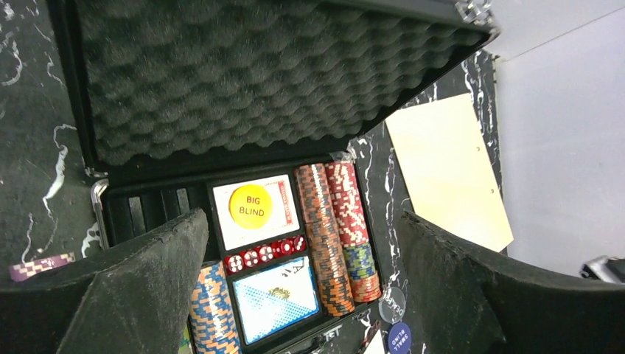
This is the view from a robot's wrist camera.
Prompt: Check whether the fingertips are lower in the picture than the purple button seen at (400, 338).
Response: No.

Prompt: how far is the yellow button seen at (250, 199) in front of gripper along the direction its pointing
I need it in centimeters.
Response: 12.2 centimeters.

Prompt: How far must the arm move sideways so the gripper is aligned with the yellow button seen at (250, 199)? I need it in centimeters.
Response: Left 5.8 centimeters.

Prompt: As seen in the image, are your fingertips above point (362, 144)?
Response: No.

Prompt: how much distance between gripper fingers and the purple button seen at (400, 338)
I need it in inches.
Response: 15.8 inches.

